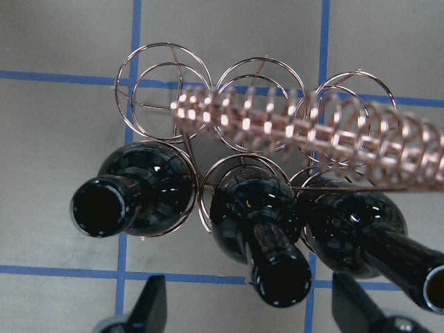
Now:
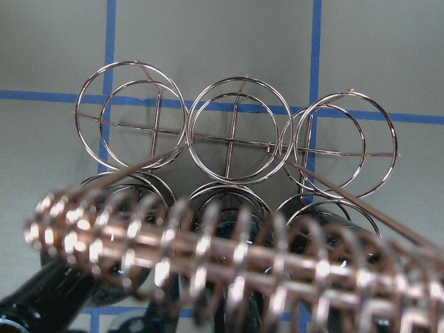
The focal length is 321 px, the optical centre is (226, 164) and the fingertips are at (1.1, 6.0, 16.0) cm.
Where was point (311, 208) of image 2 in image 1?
[320, 177]
